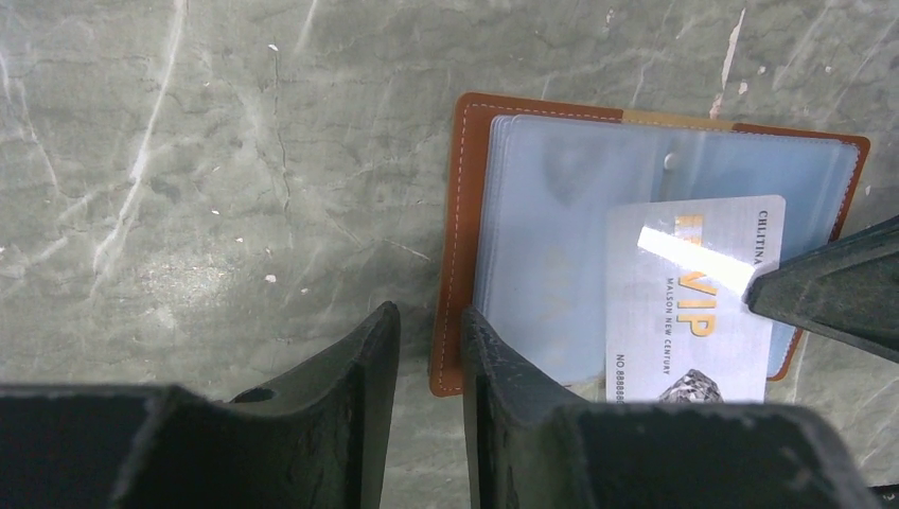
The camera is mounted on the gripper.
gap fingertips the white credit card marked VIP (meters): 0.10
